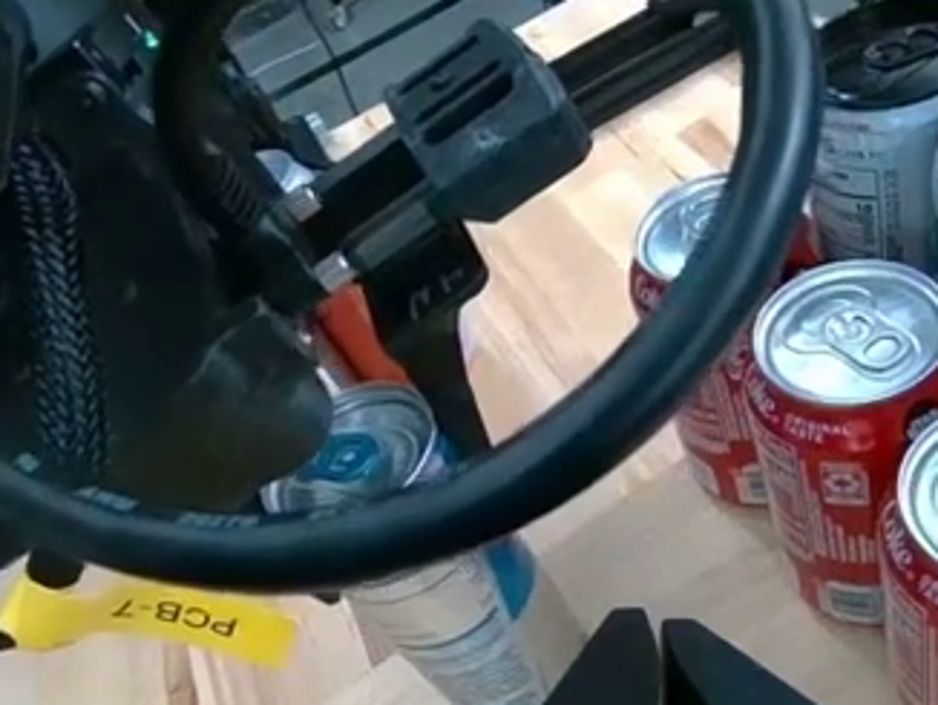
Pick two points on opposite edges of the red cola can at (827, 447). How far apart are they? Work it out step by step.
Physical size ≈ 9.9 cm
Edges: (786, 552), (900, 266)
Size in pixels = √((900 − 786)² + (552 − 266)²) = 308 px
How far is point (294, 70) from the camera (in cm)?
283.0
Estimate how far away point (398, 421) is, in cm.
25.5
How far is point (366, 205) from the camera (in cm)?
20.7
